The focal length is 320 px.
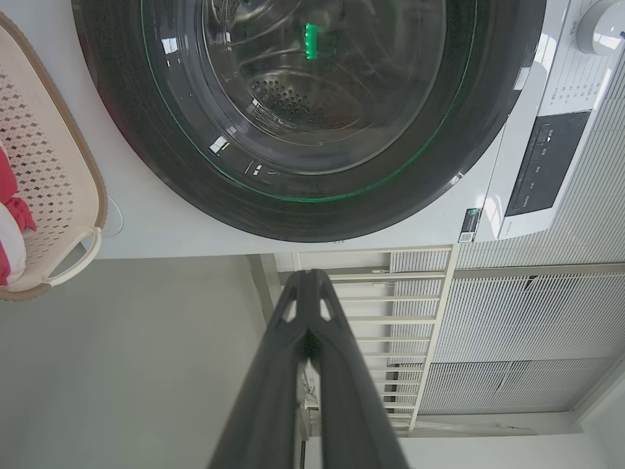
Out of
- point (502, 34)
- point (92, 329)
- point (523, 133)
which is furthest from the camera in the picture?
point (92, 329)

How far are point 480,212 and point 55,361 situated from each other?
70.7cm

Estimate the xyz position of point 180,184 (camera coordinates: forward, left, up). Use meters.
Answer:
(0.390, 0.162, 0.061)

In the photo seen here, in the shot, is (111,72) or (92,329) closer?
(111,72)

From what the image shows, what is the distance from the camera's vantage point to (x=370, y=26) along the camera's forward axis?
13.15 inches

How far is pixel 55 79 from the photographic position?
0.355 m

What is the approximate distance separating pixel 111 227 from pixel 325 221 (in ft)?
1.071

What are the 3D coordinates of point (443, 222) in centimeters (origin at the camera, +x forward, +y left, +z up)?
(46.4, -19.0, 1.6)

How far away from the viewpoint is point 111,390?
0.635 meters

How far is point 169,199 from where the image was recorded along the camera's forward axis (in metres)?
0.447

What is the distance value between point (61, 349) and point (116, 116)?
421mm

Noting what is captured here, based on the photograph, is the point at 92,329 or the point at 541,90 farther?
the point at 92,329

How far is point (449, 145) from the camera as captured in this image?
1.190 ft

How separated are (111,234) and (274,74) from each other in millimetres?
344

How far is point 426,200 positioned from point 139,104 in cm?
35.3

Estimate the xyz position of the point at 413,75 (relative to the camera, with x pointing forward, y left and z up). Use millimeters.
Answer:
(345, -111, 174)

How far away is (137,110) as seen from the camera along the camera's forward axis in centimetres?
34.4

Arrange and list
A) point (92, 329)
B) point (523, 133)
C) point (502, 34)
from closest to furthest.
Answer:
point (502, 34) < point (523, 133) < point (92, 329)

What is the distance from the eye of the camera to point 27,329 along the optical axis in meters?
0.457

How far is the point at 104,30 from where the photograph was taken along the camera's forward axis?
0.298m

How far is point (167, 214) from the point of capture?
462 mm

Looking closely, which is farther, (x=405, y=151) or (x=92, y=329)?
(x=92, y=329)

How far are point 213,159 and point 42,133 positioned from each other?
0.701 ft
